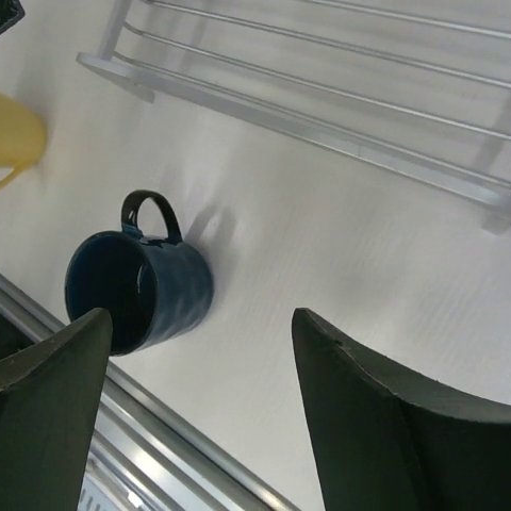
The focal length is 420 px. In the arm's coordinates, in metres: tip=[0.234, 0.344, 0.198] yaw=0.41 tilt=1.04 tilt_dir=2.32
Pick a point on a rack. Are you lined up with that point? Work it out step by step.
Rack: at (503, 196)
Spot straight below the gripper: (323, 304)
Error right in the image ≈ 0.101 m
Error up in the image ≈ 0.050 m
Image right, in the arm's axes = (cos(yaw), sin(yaw)) = (cos(0.41), sin(0.41)) = (0.917, 0.399)
Image up, in the arm's axes = (-sin(yaw), cos(yaw)) = (-0.399, 0.917)
Move = error right × image right + error up × image up = 0.101 × (0.917, 0.399) + 0.050 × (-0.399, 0.917) = (0.073, 0.086) m
Target = tip + move = (0.234, 0.344) + (0.073, 0.086) = (0.307, 0.430) m
Distance to move = √(0.073² + 0.086²) = 0.113 m
Lined up (within 0.02 m)? 0.113 ≥ 0.02, so no
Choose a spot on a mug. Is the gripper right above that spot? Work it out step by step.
Mug: at (164, 292)
Spot straight below the gripper: (323, 304)
Error right in the image ≈ -0.085 m
Error up in the image ≈ 0.008 m
Image right, in the arm's axes = (cos(yaw), sin(yaw)) = (cos(0.41), sin(0.41)) = (0.917, 0.399)
Image up, in the arm's axes = (-sin(yaw), cos(yaw)) = (-0.399, 0.917)
Move = error right × image right + error up × image up = -0.085 × (0.917, 0.399) + 0.008 × (-0.399, 0.917) = (-0.081, -0.027) m
Target = tip + move = (0.234, 0.344) + (-0.081, -0.027) = (0.153, 0.317) m
Distance to move = √((-0.081)² + (-0.027)²) = 0.085 m
Lined up (within 0.02 m)? 0.085 ≥ 0.02, so no
